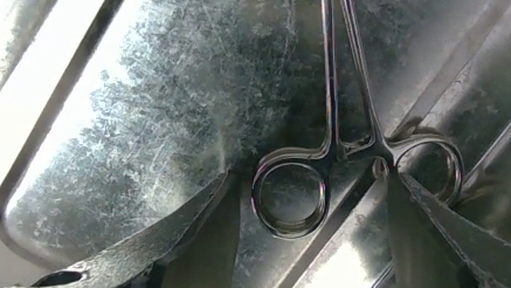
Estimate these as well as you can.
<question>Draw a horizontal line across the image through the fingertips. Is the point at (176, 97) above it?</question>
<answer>yes</answer>
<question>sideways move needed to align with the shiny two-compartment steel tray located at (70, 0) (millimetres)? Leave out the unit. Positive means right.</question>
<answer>-65</answer>
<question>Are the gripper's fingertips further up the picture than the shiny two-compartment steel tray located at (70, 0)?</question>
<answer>no</answer>
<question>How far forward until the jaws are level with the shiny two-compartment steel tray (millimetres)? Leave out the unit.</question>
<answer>31</answer>
